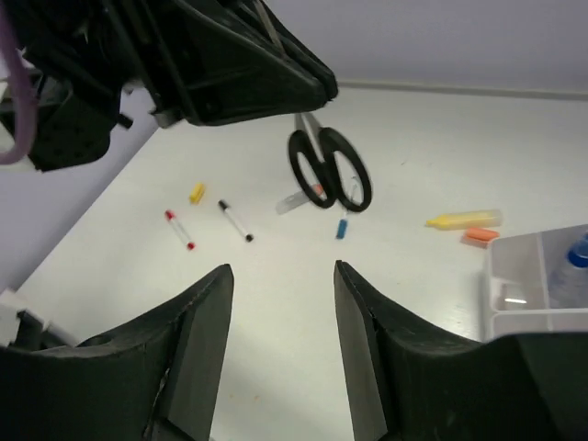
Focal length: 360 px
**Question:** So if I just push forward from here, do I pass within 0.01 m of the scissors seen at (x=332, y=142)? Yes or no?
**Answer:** no

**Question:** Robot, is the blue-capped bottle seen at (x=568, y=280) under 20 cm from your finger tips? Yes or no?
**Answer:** no

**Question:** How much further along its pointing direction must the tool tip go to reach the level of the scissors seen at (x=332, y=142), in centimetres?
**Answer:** 7.3

